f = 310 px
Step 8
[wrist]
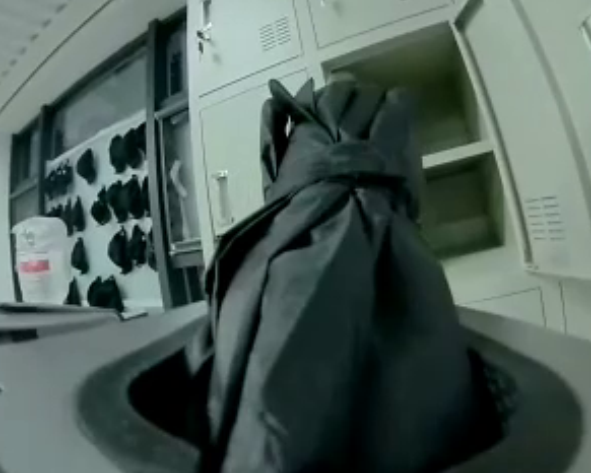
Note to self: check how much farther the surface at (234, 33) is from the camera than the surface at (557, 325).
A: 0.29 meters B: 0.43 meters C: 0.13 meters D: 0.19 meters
D

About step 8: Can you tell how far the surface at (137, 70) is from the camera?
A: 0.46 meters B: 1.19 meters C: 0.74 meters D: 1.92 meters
D

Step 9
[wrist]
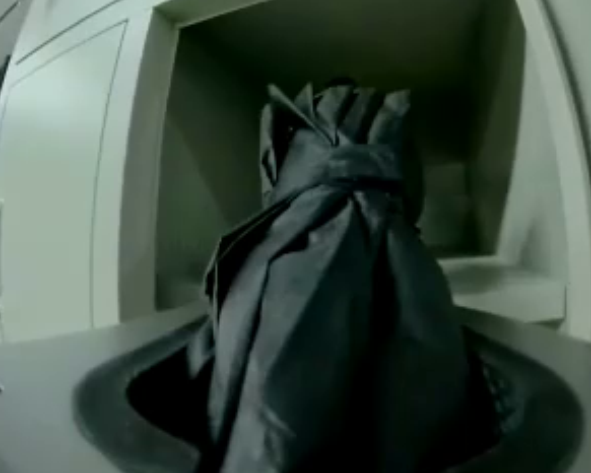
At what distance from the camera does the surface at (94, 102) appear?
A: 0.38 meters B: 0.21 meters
B

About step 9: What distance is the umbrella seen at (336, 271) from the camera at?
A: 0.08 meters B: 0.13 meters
A

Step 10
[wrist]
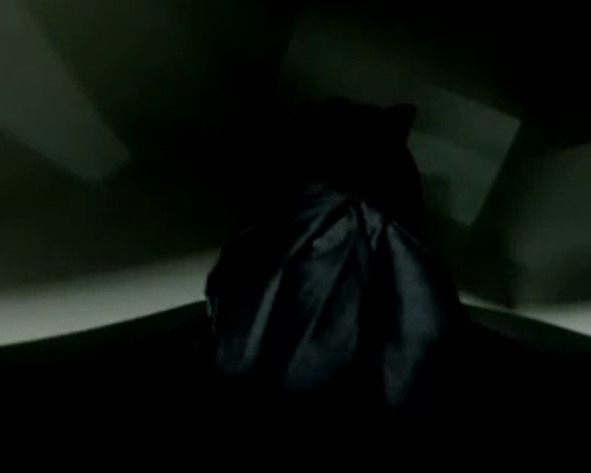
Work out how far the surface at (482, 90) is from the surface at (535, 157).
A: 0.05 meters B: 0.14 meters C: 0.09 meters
C

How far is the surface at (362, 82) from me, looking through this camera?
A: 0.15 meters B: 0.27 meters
B

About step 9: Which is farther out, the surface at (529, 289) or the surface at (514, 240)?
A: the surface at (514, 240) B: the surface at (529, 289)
A

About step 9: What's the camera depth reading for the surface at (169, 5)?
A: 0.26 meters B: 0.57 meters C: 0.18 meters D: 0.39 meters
C

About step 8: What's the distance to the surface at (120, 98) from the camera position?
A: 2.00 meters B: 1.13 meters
A

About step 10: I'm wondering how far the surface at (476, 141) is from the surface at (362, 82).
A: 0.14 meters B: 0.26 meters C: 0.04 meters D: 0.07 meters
A

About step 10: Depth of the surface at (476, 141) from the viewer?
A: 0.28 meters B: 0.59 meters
A

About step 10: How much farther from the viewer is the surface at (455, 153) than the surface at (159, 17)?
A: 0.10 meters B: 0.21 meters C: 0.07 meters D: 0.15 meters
D

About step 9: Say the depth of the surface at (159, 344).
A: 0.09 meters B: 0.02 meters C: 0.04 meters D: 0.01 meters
A

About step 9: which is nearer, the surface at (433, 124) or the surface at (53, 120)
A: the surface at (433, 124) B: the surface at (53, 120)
B

